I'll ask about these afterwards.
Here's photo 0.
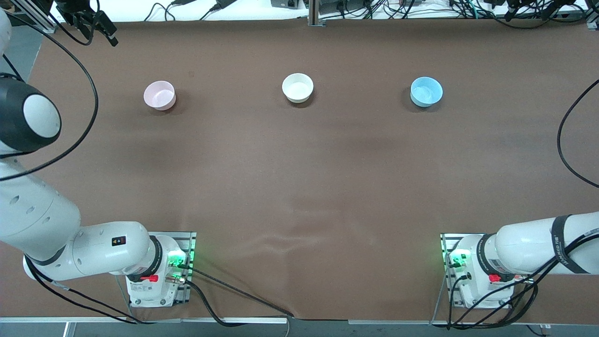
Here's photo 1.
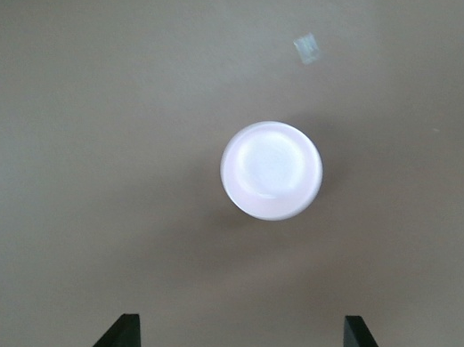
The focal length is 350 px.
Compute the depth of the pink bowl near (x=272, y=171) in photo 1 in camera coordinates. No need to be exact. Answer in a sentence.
I'd say 46 centimeters.
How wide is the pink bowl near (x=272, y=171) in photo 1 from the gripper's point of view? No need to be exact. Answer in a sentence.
It measures about 13 centimeters.
